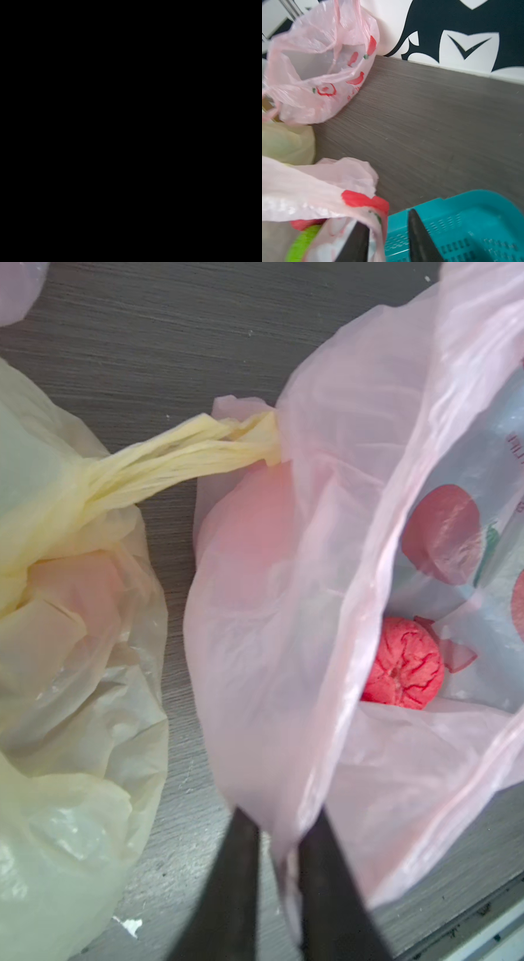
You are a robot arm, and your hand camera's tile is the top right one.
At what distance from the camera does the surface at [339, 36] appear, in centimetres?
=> 43.9 cm.
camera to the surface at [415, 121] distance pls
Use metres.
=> 0.336 m.
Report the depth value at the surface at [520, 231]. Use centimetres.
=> 13.2 cm.
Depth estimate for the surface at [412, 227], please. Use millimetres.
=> 77 mm.
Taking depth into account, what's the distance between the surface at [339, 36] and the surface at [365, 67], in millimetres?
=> 145 mm.
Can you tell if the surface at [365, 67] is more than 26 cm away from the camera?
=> Yes.
